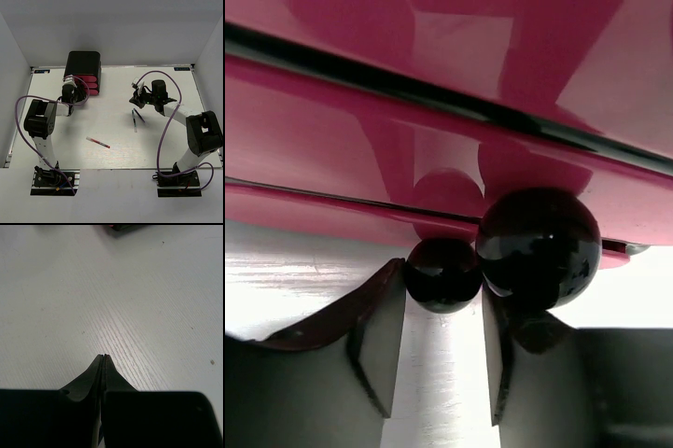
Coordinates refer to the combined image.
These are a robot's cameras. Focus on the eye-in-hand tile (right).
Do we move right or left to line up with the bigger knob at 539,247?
Right
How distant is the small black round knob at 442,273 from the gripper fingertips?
About 23 millimeters
